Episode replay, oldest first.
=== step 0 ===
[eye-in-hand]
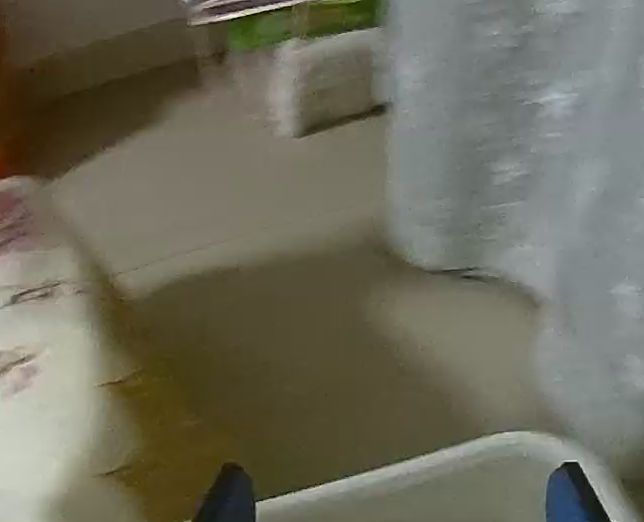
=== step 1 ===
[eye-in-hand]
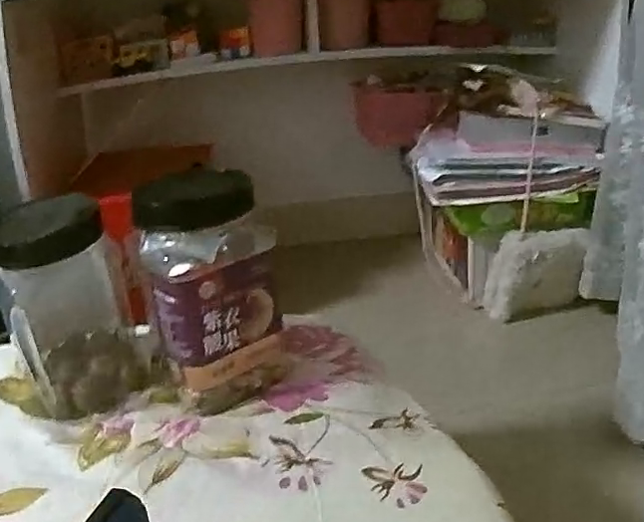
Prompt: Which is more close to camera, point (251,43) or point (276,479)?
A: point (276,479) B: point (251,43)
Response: A

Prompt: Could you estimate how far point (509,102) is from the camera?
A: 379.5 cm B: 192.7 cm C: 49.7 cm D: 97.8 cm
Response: D

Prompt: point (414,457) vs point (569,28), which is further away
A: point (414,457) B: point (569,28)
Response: B

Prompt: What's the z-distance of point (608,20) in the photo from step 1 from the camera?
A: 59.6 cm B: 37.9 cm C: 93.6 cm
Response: C

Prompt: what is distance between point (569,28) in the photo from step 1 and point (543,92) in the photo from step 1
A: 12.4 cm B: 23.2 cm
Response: B

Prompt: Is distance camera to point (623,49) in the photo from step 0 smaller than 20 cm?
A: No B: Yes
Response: A

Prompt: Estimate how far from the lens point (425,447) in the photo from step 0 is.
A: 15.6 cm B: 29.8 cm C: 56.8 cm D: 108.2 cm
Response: C

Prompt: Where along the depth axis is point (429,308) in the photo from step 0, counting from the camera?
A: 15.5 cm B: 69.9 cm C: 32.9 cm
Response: B

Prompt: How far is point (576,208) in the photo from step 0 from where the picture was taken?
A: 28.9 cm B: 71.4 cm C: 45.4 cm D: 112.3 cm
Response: C

